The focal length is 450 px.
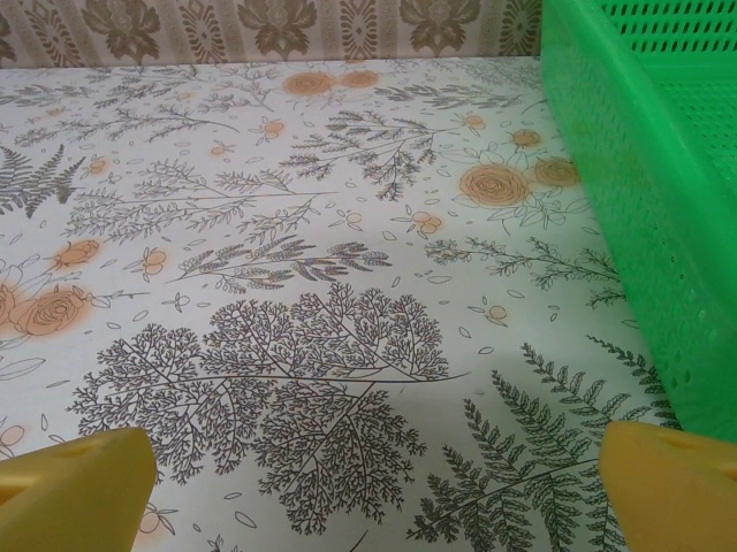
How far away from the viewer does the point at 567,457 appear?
0.162 metres

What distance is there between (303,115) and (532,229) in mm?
183

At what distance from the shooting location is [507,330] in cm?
19.8

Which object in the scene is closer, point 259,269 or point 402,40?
point 259,269

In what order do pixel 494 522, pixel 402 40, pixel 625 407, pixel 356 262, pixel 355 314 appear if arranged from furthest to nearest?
pixel 402 40
pixel 356 262
pixel 355 314
pixel 625 407
pixel 494 522

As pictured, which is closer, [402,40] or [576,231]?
[576,231]

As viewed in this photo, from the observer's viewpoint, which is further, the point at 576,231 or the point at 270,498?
the point at 576,231

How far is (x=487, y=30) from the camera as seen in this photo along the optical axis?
393 millimetres

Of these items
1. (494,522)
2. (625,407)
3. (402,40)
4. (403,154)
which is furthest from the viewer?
(402,40)

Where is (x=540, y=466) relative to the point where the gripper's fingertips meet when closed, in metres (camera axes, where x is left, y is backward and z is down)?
(-0.059, -0.067, 0.033)

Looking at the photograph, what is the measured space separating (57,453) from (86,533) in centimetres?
1.5

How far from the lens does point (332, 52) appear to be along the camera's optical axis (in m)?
0.412

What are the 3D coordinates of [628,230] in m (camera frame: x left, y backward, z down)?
(-0.105, -0.183, -0.018)

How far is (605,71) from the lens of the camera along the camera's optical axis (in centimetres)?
15.6

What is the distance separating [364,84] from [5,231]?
25.7cm

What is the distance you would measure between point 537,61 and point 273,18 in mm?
229

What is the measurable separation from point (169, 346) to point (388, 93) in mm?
243

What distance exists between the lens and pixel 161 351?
7.77 inches

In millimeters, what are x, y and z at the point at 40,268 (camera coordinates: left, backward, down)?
(174, -233, -4)

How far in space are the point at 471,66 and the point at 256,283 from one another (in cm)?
26.4

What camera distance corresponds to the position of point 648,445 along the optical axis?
0.259 ft

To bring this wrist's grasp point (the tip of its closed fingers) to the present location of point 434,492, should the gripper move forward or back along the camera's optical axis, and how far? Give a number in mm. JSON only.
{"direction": "forward", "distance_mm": 63}

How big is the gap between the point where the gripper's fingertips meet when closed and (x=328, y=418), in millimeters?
86

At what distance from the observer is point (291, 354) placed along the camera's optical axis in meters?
0.194

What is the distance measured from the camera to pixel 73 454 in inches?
3.11

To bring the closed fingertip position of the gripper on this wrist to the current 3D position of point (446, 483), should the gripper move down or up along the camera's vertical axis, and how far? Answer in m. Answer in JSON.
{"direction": "down", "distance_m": 0.038}

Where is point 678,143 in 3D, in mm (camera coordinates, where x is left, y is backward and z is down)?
(-85, -123, -37)
